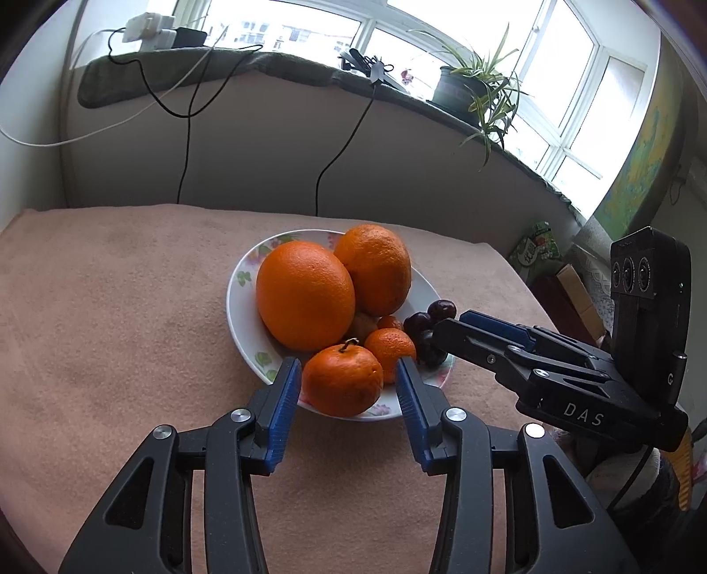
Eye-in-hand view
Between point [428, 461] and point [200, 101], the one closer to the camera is point [428, 461].
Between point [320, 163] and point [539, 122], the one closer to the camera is point [320, 163].
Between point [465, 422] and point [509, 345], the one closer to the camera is point [465, 422].
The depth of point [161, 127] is 28 cm.
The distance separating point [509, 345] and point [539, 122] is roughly 194 cm.
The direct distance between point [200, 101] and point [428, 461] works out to 45 cm.
